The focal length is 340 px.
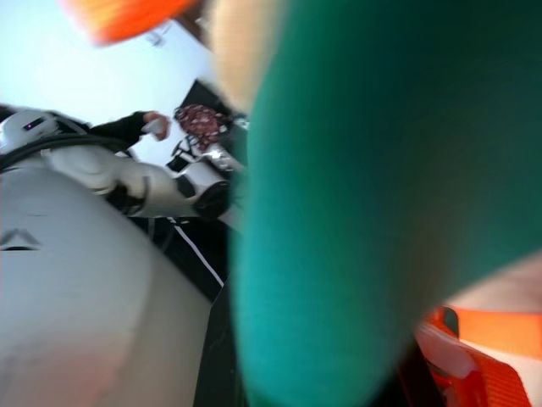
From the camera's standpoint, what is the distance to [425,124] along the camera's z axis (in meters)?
0.07

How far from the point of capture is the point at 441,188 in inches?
2.77

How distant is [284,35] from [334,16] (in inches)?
0.43

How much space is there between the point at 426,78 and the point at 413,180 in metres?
0.02

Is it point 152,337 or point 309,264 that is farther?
point 152,337

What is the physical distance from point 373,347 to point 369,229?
0.02m

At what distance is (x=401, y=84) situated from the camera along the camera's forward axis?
0.221ft

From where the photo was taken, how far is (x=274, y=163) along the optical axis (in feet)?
0.23

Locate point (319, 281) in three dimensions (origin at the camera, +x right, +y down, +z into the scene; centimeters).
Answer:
(1.0, 1.5, 6.4)

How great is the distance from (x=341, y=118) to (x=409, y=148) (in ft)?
0.05

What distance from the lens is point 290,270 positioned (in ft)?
0.21

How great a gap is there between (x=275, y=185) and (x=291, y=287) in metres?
0.02

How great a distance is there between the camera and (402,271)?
71 mm

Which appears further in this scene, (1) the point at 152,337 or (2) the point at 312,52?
(1) the point at 152,337

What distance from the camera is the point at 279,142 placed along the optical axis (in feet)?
0.23

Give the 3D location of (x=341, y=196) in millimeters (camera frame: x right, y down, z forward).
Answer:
(15, -1, 66)

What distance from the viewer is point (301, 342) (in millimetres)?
61

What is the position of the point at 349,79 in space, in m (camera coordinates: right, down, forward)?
(0.017, -0.025, 0.068)

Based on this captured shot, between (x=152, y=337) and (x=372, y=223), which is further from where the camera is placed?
(x=152, y=337)

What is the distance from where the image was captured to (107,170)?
327 millimetres

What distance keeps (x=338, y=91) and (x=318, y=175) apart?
0.059ft
